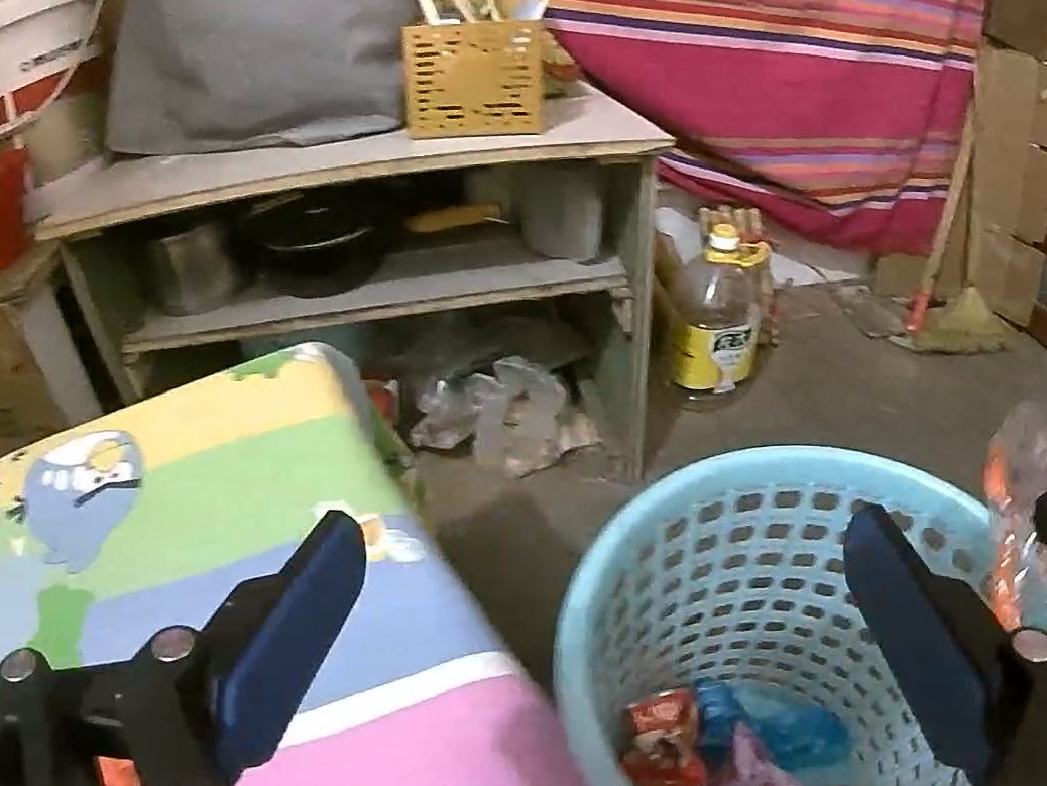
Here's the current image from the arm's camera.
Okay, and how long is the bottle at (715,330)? I make the bottle at (715,330) about 0.326 m.
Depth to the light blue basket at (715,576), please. Depth: 0.350 m.
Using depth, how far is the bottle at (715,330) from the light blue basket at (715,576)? It comes to 0.725 m.
